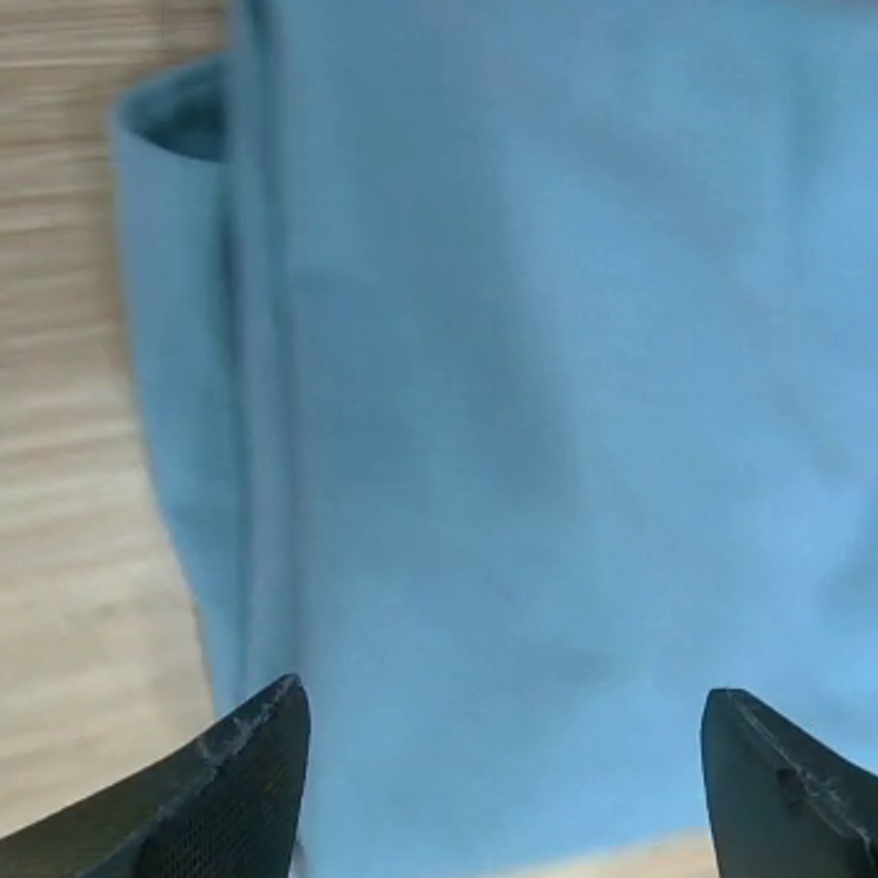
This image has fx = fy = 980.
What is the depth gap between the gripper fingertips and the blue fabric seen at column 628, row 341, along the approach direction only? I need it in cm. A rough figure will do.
About 10cm along the axis.
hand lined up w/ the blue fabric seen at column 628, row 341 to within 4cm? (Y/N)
Y
